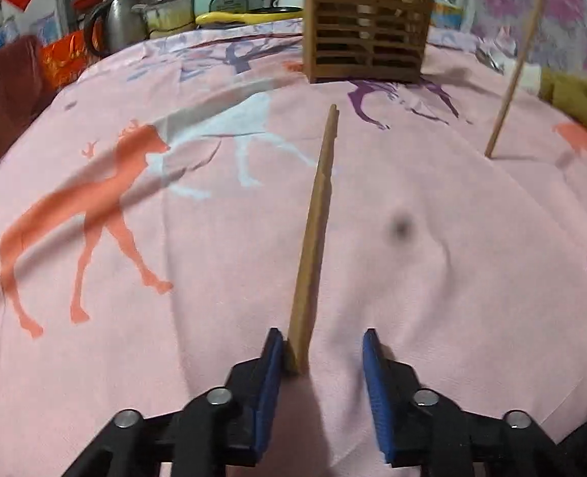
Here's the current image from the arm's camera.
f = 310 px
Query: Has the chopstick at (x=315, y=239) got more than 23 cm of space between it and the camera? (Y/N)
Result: N
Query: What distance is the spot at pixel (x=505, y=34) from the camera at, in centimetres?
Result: 55.7 cm
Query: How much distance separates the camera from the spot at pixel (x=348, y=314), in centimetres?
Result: 13.3 cm
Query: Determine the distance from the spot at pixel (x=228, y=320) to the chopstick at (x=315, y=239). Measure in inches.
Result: 2.4 in
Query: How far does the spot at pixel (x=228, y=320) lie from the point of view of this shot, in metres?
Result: 0.133 m
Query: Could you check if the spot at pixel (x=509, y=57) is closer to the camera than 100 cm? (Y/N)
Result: Y
